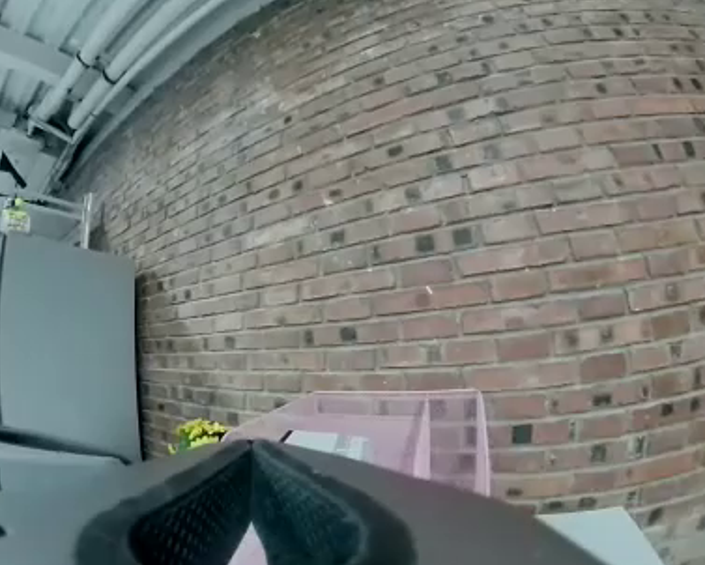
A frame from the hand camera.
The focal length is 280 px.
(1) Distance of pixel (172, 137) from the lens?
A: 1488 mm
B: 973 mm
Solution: B
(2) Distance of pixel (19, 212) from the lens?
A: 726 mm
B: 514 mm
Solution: B
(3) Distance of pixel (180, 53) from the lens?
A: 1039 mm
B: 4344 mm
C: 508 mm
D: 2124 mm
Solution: A
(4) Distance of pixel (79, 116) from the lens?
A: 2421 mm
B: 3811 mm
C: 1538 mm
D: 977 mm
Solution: D
